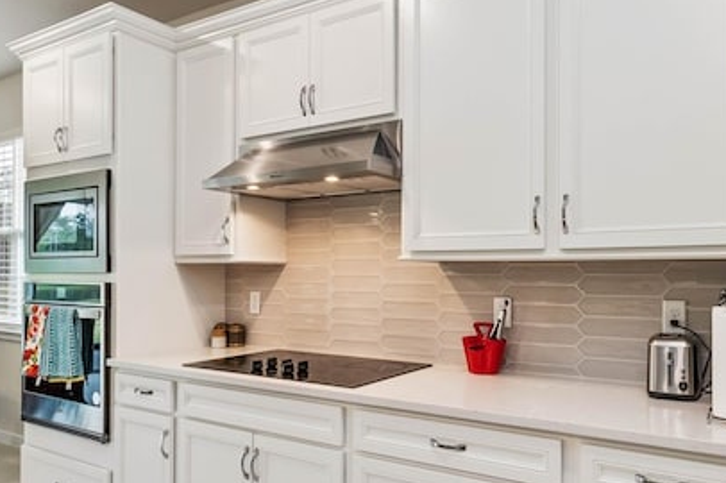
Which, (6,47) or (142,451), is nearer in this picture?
(142,451)

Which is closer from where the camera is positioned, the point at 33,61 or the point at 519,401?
the point at 519,401

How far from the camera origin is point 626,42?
5.61 feet

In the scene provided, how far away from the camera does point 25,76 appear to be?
3309 millimetres

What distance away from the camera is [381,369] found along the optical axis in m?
2.31

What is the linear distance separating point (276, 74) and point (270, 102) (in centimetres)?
12

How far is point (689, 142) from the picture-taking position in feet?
5.19

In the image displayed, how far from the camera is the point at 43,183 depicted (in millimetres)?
3138

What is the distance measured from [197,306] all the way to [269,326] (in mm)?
382

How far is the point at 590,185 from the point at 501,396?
2.38 ft

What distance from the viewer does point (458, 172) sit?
2042mm

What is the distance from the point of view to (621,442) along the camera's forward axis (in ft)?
4.58

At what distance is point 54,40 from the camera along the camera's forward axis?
3.12m

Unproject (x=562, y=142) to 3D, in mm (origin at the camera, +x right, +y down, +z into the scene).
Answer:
(638, -315, 1817)

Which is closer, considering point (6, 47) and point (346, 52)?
point (346, 52)

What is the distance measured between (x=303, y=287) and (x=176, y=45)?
51.3 inches

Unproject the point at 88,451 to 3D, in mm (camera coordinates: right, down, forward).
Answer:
(-1259, 983, 2813)

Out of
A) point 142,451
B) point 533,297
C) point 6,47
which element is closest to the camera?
point 533,297

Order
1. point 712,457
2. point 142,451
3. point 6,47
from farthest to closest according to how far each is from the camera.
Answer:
point 6,47 → point 142,451 → point 712,457

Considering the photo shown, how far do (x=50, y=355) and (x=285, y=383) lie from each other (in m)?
1.46

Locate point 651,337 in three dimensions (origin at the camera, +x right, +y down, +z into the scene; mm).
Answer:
(968, 319, 1830)

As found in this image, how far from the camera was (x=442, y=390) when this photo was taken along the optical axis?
6.21 feet

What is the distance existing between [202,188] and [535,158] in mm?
1616
